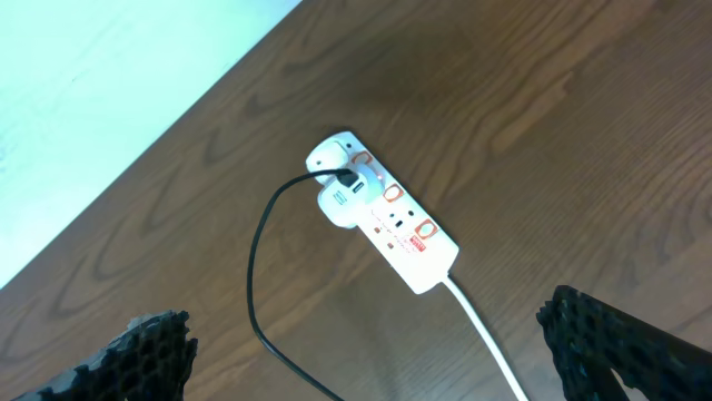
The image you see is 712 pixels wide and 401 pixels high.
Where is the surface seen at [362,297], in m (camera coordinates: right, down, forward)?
(0.011, 0.113, 0.412)

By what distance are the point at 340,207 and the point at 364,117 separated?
0.14 metres

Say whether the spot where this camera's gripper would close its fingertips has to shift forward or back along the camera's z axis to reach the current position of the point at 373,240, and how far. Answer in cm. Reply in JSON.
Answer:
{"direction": "forward", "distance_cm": 30.3}

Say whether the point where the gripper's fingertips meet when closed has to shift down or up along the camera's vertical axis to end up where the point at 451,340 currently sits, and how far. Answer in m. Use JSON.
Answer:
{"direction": "down", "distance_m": 0.114}

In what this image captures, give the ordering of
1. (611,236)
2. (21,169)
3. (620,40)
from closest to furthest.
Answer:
(611,236) → (620,40) → (21,169)

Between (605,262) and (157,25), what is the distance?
22.00 inches

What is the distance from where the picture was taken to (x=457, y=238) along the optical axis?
0.40 m

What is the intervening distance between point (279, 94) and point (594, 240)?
0.42m

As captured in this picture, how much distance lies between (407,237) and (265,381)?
0.24 m

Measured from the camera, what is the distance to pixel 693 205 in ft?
1.13

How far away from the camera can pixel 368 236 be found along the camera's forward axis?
399 mm

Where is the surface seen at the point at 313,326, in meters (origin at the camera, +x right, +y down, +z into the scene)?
(-0.046, 0.149, 0.420)

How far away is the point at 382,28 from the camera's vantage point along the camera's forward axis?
0.48 metres

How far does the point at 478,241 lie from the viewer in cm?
39.1

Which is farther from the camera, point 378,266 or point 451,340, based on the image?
point 378,266

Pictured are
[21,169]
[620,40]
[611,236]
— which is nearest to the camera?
[611,236]

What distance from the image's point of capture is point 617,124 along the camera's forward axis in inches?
14.84

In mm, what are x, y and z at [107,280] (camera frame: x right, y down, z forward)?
(-355, 118, 518)

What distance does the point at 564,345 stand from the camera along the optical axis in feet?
0.27

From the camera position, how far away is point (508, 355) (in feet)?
1.18

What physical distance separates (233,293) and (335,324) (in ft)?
0.46

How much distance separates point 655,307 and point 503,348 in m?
0.14

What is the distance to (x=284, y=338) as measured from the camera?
0.43 m

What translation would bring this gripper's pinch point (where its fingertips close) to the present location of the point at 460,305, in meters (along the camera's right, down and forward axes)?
(0.114, 0.078, 0.287)

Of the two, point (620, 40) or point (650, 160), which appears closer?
point (650, 160)

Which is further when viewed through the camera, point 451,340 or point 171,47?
point 171,47

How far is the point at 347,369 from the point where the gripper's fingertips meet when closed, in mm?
342
